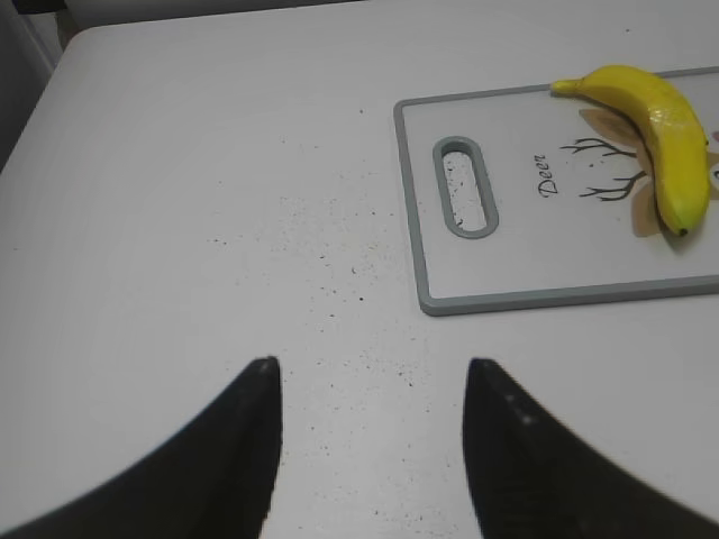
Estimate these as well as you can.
foreground pick, the board at (528, 258) vs the point at (449, 465): point at (449, 465)
more remote of the point at (74, 355) and the point at (276, 195): point at (276, 195)
closer to camera (the point at (46, 481) vs the point at (571, 192)): point at (46, 481)
front-most of the point at (590, 231), the point at (602, 84): point at (590, 231)
line length the board at (528, 258) to the point at (276, 195) (centimeters): 20.7
the point at (74, 355) to the point at (571, 192) straight line (centimeters): 37.8
